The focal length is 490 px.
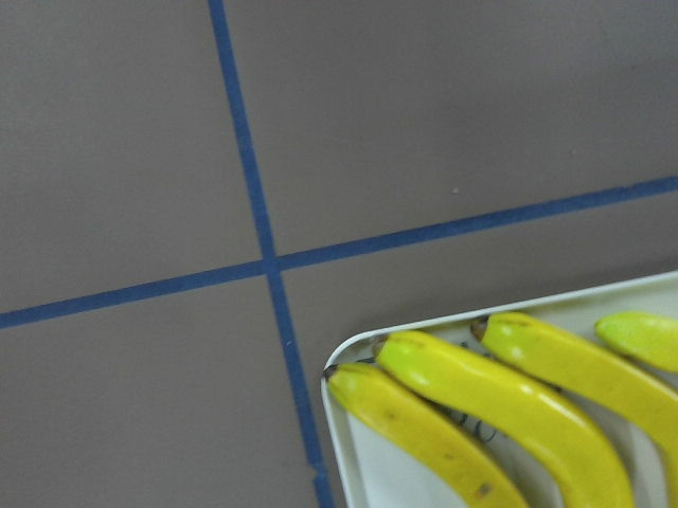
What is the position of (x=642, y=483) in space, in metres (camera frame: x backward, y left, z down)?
(-0.282, -0.175, 0.131)

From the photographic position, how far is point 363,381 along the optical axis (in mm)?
280

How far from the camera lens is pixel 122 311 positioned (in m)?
0.317

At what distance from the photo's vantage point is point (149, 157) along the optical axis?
32.2 centimetres

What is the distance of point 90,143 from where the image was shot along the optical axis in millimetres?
323

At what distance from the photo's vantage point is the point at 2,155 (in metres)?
0.324

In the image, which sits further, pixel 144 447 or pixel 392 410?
pixel 144 447

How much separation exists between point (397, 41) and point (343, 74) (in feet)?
0.137

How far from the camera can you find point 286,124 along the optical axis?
0.322m

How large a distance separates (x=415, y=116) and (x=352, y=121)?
4.1 centimetres

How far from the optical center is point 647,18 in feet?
1.054

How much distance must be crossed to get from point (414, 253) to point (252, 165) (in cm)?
11.9

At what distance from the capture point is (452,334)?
301mm

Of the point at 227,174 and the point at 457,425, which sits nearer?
the point at 457,425

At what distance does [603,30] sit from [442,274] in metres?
0.193

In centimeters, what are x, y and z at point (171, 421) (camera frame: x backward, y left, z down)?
(-31.2, 10.7, 10.5)

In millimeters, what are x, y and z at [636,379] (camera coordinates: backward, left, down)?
(-271, -163, 68)

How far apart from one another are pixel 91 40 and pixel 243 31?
0.101 metres

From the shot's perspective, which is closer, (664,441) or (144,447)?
(664,441)

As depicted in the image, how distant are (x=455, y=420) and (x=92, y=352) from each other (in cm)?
22.9

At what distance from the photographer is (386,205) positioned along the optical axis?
12.50 inches
